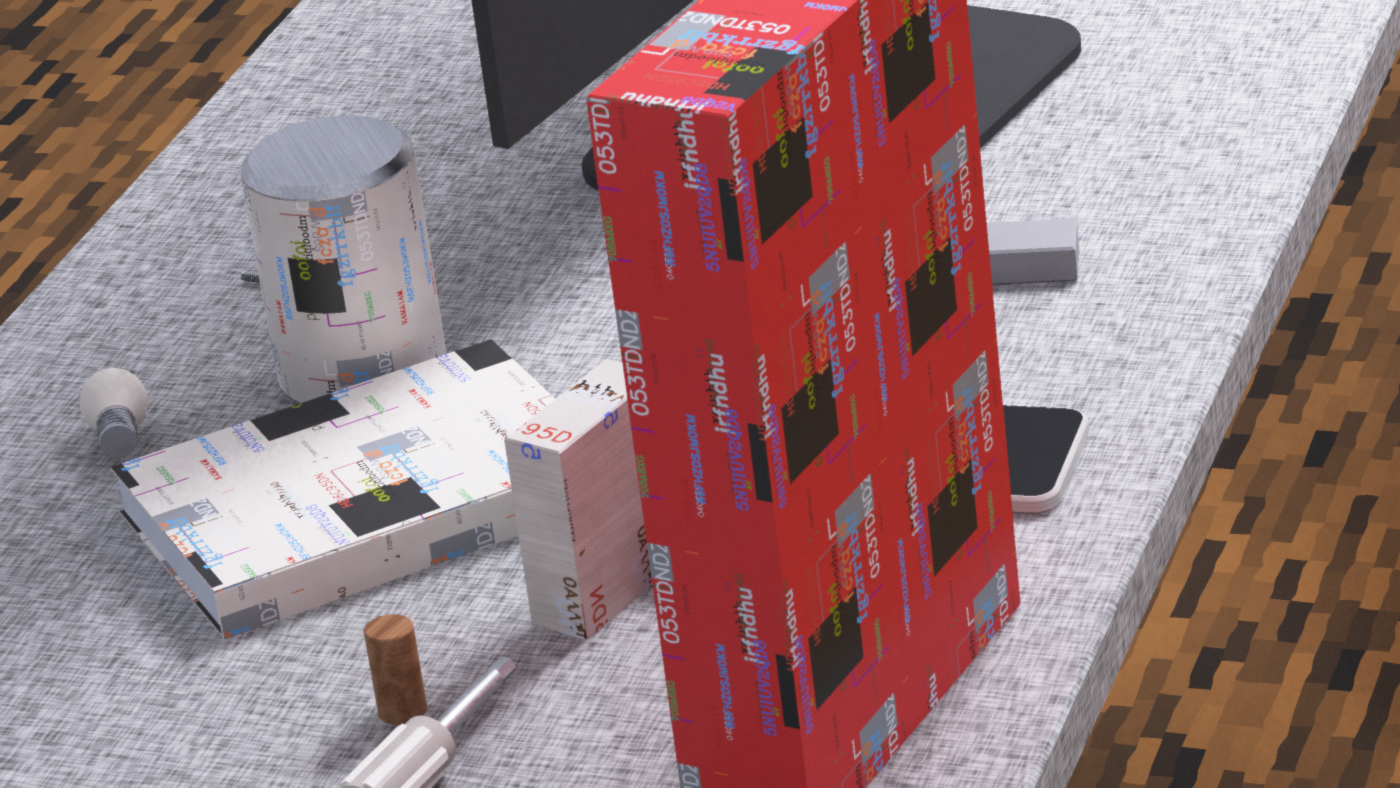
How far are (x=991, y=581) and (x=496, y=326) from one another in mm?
354

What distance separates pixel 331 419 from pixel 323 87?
378 millimetres

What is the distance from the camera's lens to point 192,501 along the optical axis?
1.823 m

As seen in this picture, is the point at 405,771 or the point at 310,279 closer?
the point at 405,771

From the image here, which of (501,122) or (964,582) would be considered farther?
(501,122)

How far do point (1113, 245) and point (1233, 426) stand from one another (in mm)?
1673

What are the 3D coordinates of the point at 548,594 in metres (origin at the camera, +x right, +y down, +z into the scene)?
(-0.059, 0.078, 1.739)

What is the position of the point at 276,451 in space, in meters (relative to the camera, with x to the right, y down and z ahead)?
(-0.175, 0.024, 1.851)

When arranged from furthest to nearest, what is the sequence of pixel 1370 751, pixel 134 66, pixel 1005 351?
pixel 134 66 > pixel 1370 751 > pixel 1005 351

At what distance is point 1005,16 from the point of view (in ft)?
7.119

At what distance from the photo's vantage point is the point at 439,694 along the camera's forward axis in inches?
67.65

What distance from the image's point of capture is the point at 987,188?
2036 millimetres

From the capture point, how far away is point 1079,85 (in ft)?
6.948

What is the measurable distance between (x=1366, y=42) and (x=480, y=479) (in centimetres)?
54.9

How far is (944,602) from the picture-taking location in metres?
1.665

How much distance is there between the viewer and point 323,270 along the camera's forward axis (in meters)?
1.880

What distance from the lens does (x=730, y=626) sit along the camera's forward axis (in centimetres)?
156.9
